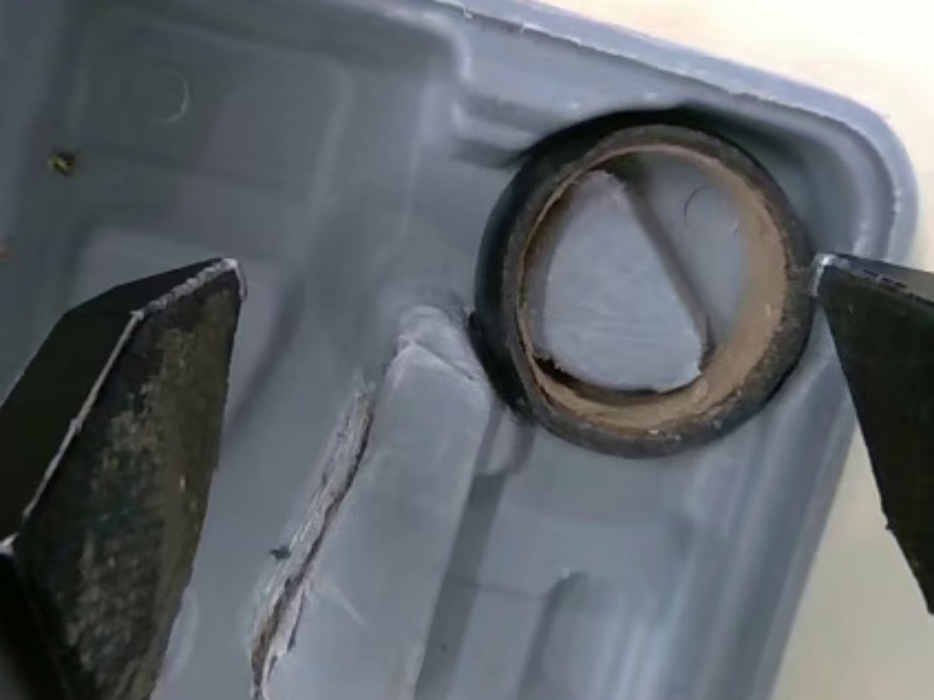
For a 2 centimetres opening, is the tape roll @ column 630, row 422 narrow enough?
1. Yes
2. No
2. No
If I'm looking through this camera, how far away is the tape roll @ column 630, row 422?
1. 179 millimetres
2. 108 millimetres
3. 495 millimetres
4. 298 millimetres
2. 108 millimetres
